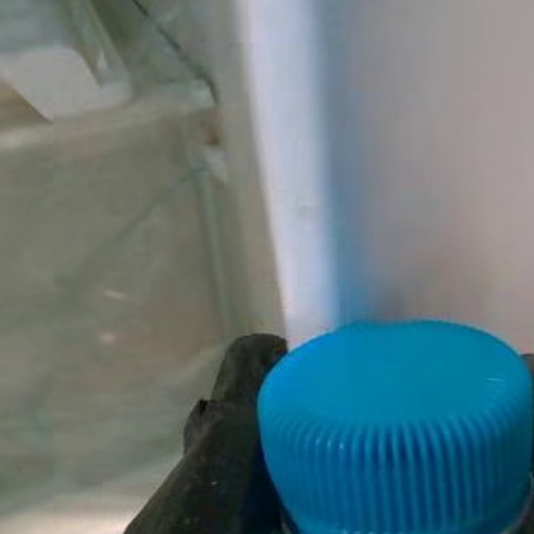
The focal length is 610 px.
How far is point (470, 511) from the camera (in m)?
0.063
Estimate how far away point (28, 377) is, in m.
0.303
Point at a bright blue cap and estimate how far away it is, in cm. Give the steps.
Position in the image: (395, 421)
Edge pixels: (264, 452), (532, 437)
Size in pixels = sqrt((532 - 264)**2 + (452 - 437)**2) = 268 px
True size ~ 2.9 cm
Distance = focal length * true size / size in pixels = 610 * 2.9 / 268 = 6.6 cm
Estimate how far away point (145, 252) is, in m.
0.280
